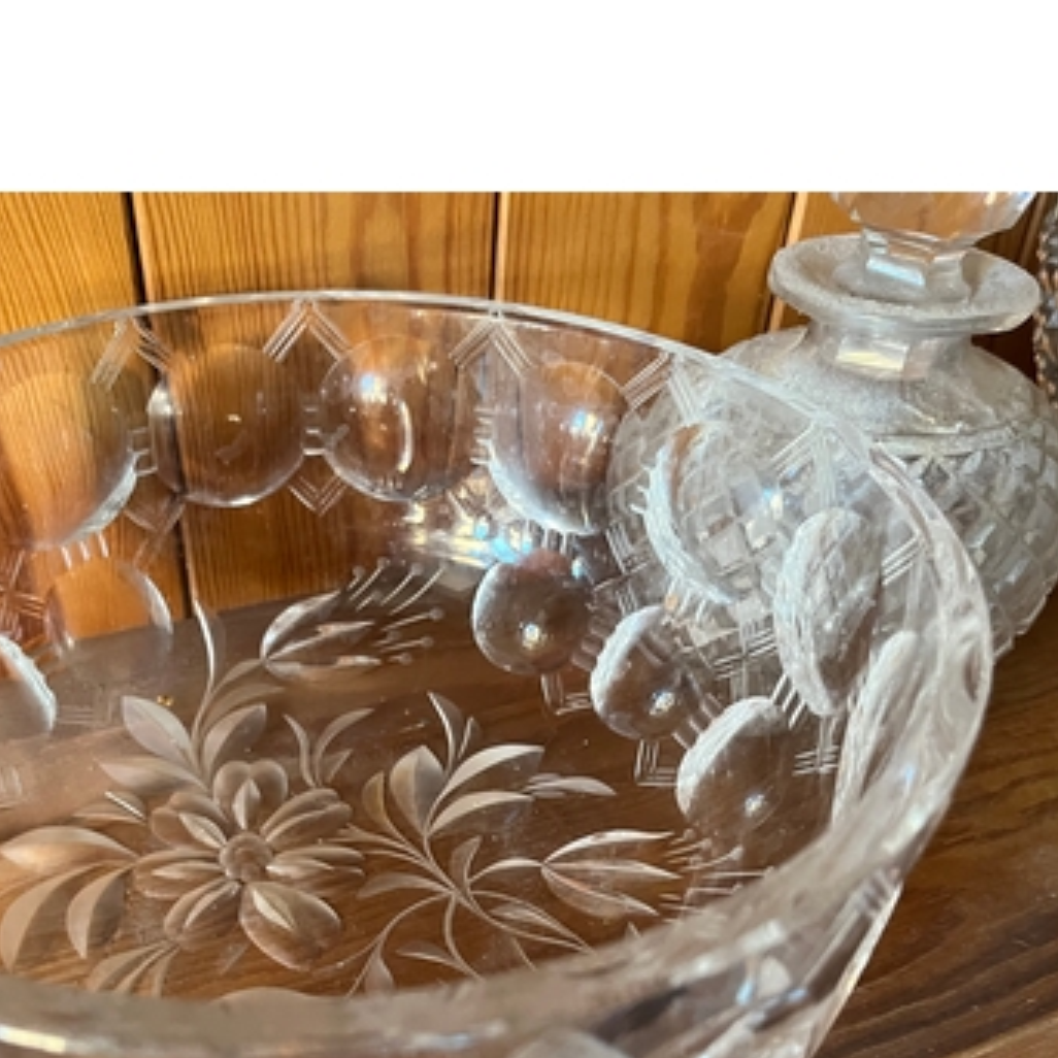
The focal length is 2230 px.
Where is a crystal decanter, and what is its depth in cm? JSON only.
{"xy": [935, 375], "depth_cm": 54.6}
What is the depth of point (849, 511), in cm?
50.5
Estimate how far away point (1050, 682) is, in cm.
59.2
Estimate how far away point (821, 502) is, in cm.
51.6
